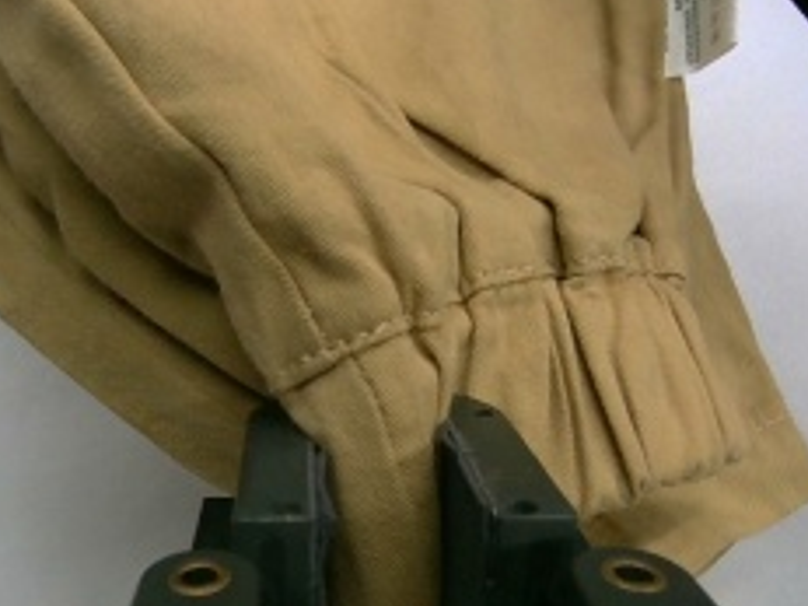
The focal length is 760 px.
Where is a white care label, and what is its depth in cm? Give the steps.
Location: (701, 26)
Endpoints: (669, 29), (732, 29)
Span in the image = 732 - 669 = 63 px
Physical span ≈ 1.4 cm
Depth = focal length · physical span / span in the image = 760 · 1.4 / 63 = 16.9 cm
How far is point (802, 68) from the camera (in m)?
0.466
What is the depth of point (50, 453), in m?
0.210
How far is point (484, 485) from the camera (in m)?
0.081
